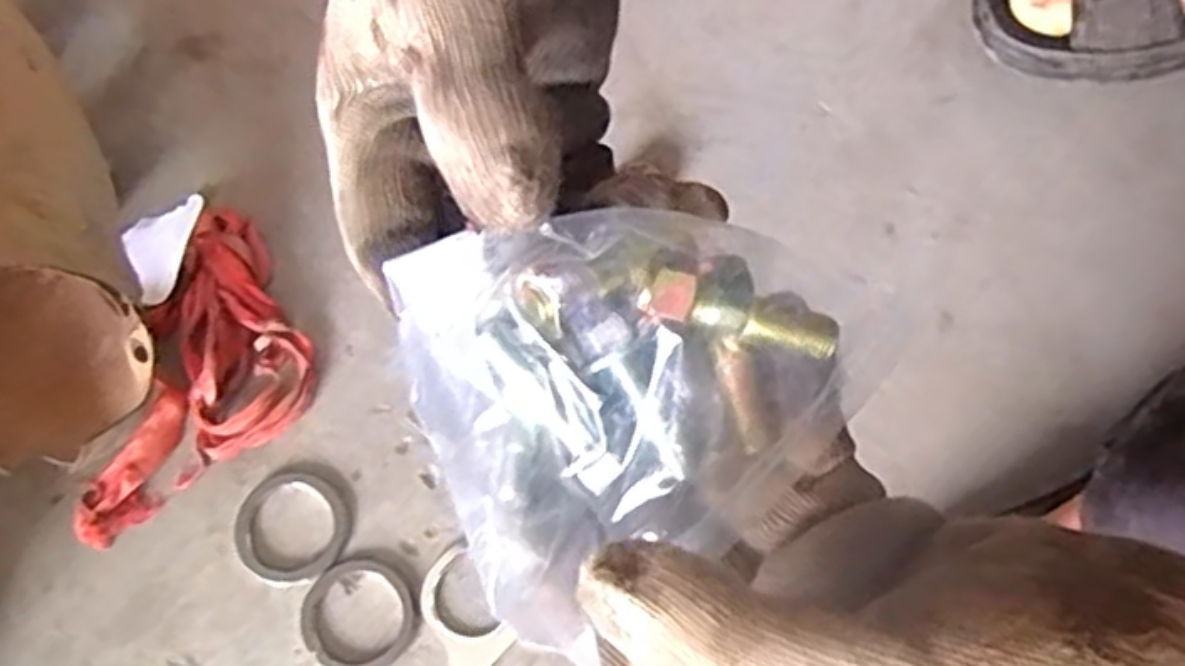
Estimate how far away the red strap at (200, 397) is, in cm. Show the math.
Endpoints: (220, 208), (105, 549)
True size ≈ 18.7 cm
Apparent size = √((220 - 105)² + (549 - 208)²) = 360 px
Focal length ≈ 970 px
Distance from the camera = focal length × true size / apparent size = 970 × 18.7 / 360 = 50.4 cm
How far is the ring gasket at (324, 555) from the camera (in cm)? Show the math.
Endpoints: (296, 463), (296, 584)
True size ≈ 6.0 cm
Apparent size = 584 - 463 = 121 px
Distance from the camera = focal length × true size / apparent size = 970 × 6.0 / 121 = 48.1 cm
